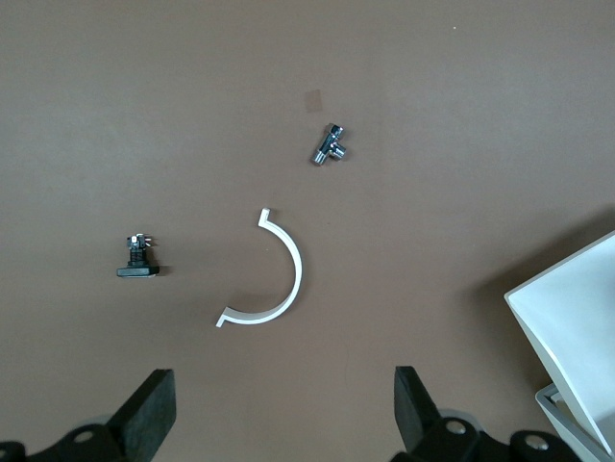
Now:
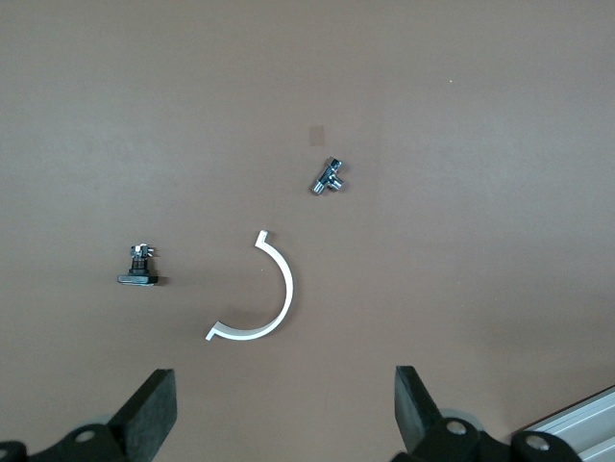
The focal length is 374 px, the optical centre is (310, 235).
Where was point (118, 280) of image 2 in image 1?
[118, 274]
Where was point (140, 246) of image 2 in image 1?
[137, 237]
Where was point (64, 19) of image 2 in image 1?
out of view
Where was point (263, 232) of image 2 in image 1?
[265, 210]
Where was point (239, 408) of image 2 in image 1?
[257, 391]
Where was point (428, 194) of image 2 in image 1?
[436, 155]
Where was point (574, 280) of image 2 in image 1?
[593, 233]
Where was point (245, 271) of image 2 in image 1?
[250, 253]
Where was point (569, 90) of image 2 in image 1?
[585, 26]
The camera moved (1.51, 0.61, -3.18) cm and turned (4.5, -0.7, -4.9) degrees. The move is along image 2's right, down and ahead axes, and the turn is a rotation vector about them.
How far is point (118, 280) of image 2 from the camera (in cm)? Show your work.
In image 1: (118, 274)
Lens distortion: small
Corrected for the turn = (118, 274) rotated by (-4.5, 0.7, 4.9) degrees = (118, 287)
Shift in y = 287 - 280 = 7 px, too small to triangulate
Depth by eye: about 58.1 cm
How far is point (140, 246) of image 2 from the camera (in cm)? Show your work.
In image 1: (137, 237)
Lens distortion: small
Corrected for the turn = (137, 237) rotated by (-4.5, 0.7, 4.9) degrees = (141, 252)
Shift in y = 252 - 246 = 6 px, too small to triangulate
Depth by eye: about 59.1 cm
